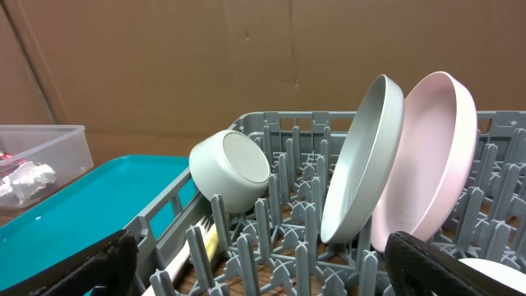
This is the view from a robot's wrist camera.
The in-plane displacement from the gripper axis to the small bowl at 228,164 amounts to 4.0 centimeters left and 8.1 centimeters down.
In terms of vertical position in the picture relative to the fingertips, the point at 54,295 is further down.
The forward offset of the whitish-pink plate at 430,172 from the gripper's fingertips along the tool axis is 14.9 centimeters.
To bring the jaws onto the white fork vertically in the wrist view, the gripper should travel 16.6 centimeters down.
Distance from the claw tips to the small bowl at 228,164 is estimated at 22.9 centimeters.
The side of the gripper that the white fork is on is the left.
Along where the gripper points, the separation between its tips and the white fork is 13.4 centimeters.
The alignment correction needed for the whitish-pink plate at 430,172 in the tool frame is 16.1 centimeters right and 5.6 centimeters down.
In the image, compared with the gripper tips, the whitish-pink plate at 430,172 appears higher.
